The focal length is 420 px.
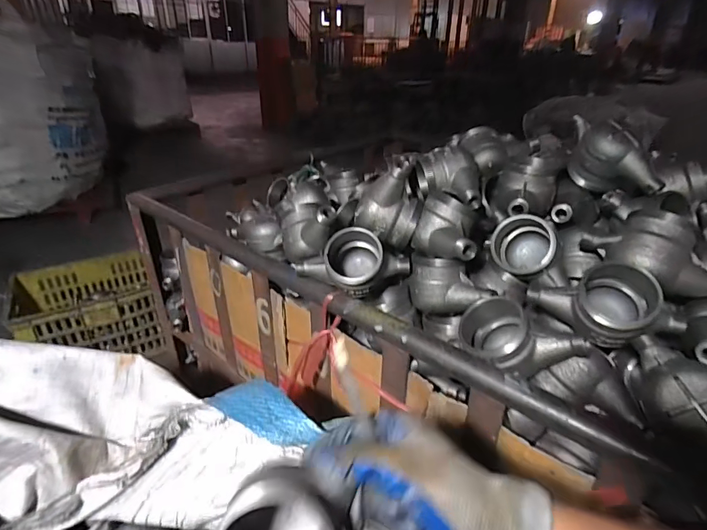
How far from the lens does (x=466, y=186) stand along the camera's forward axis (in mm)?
614

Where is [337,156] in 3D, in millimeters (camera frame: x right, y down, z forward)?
(-53, -352, 1379)

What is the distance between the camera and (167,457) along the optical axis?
595 mm

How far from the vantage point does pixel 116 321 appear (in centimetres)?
144.3

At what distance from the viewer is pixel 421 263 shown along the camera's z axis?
23.27 inches

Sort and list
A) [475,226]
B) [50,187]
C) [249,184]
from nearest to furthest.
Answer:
[475,226] → [249,184] → [50,187]

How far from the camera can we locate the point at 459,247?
526 mm

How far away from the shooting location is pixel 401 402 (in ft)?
1.873

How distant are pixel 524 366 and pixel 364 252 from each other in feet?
0.890

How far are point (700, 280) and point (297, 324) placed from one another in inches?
20.78

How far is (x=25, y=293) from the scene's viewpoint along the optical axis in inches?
59.31

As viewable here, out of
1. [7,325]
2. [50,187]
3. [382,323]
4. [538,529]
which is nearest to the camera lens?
[538,529]

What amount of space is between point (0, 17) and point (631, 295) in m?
2.780

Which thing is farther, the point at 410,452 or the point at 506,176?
the point at 506,176

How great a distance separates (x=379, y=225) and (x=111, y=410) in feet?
1.643

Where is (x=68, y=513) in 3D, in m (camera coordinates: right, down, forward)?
(-0.369, 0.323, 0.551)

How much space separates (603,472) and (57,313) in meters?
1.525

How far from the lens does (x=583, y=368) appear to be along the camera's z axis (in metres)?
0.475

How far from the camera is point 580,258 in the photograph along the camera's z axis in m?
0.576

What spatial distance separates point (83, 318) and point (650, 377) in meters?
1.522

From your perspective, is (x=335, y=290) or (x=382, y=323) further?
(x=335, y=290)

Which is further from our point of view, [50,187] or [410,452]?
[50,187]

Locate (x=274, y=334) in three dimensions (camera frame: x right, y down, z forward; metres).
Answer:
(-0.137, 0.121, 0.741)
